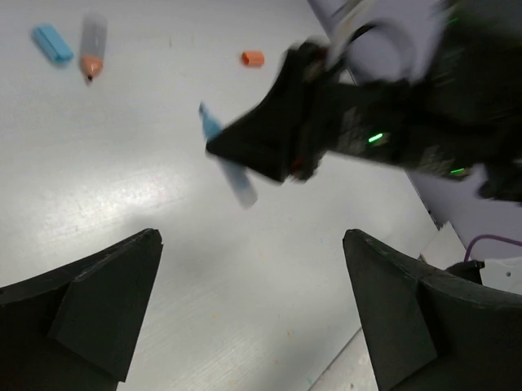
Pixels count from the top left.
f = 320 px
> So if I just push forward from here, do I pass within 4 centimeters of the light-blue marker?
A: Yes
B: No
B
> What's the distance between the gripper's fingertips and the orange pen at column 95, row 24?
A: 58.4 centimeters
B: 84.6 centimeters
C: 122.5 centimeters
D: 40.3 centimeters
D
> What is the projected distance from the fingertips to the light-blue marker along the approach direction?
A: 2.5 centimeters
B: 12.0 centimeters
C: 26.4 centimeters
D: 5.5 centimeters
B
